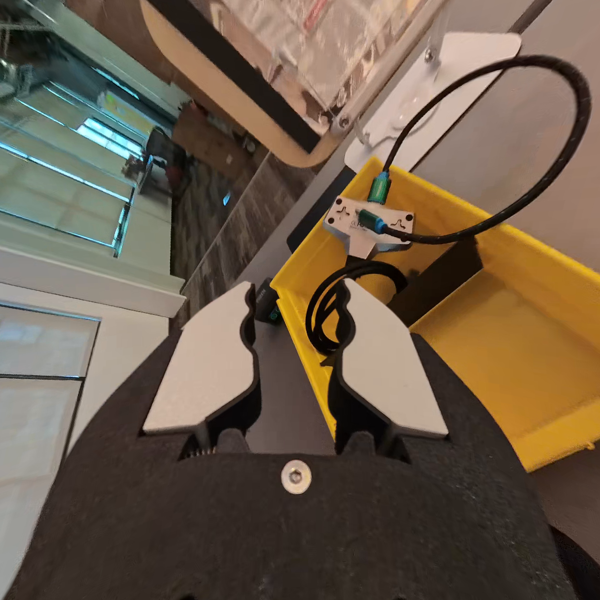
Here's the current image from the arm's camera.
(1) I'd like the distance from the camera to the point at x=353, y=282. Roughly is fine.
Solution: ~12 cm
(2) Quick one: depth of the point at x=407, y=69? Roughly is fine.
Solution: ~43 cm
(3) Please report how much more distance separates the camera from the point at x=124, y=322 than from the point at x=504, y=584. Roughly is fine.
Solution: ~288 cm
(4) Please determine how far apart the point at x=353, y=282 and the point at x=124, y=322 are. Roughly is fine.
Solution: ~347 cm
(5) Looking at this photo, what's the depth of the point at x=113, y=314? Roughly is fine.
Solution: ~290 cm
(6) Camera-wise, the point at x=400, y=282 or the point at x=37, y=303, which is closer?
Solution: The point at x=400, y=282
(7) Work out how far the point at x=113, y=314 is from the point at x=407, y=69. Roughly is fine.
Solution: ~344 cm
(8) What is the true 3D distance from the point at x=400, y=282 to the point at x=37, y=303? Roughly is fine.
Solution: ~347 cm
